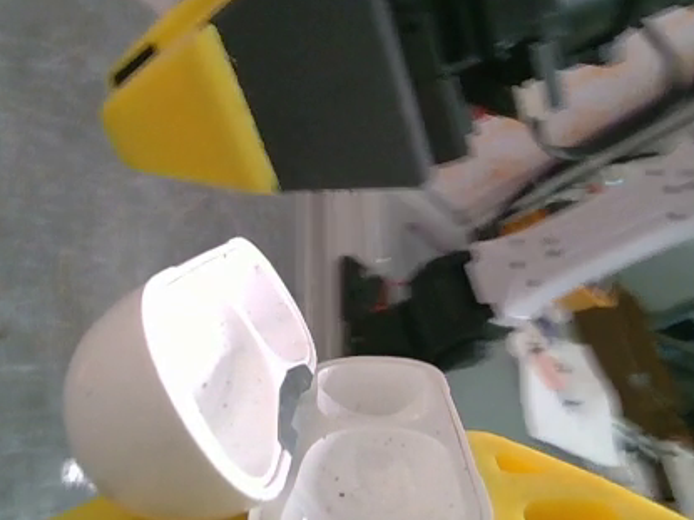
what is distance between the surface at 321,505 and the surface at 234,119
Between the surface at 321,505 and the surface at 234,119, the distance is 8.4 centimeters.
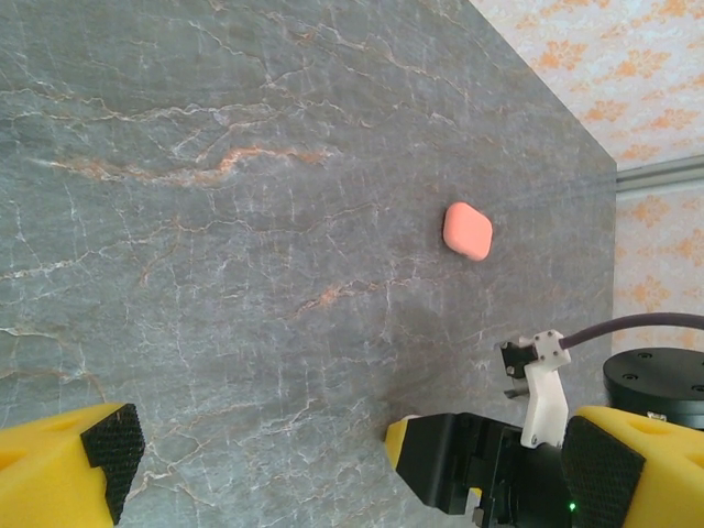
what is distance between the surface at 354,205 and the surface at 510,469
Between the surface at 354,205 and the surface at 510,469, the distance is 20.8 centimeters.
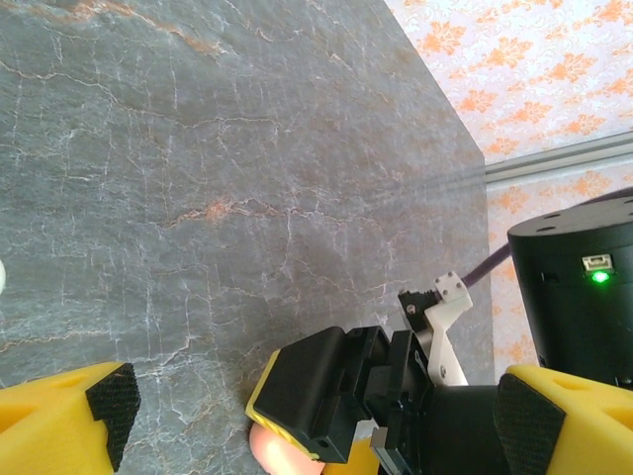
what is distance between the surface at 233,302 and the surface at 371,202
Between the surface at 233,302 and the surface at 371,202, the distance is 18.9 centimeters.
